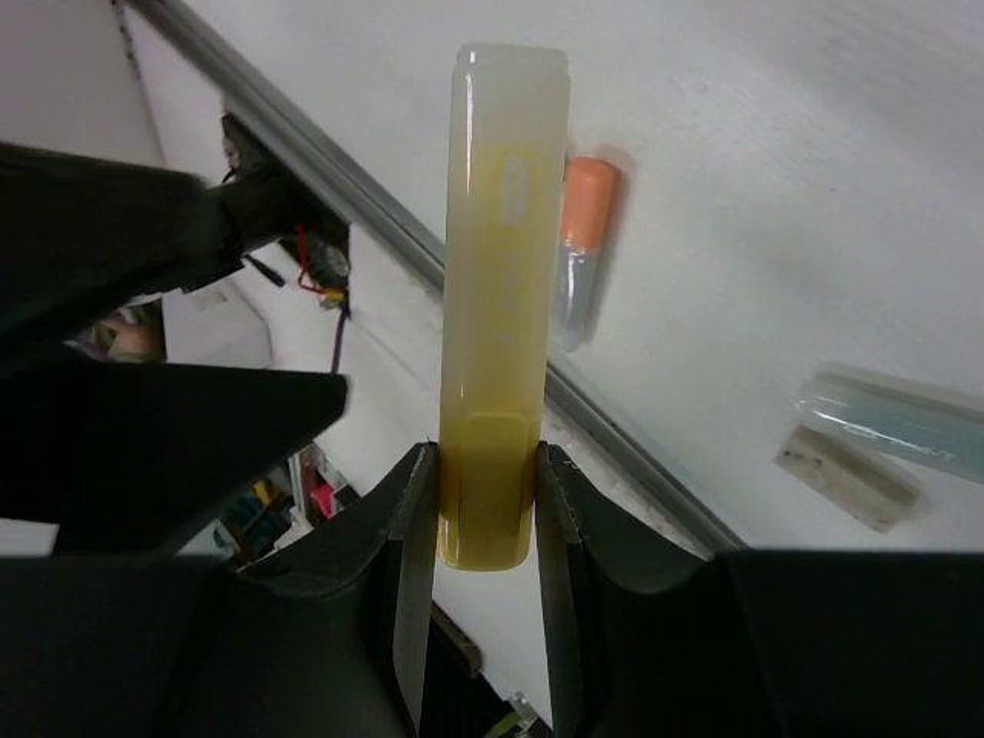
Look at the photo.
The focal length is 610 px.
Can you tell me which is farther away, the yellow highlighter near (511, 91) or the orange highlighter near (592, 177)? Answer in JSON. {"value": "orange highlighter"}
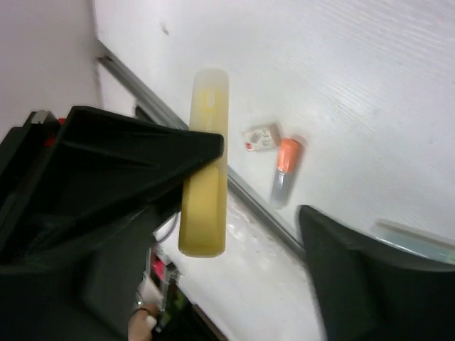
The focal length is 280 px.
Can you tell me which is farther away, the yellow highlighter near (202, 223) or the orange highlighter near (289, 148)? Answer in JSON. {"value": "orange highlighter"}
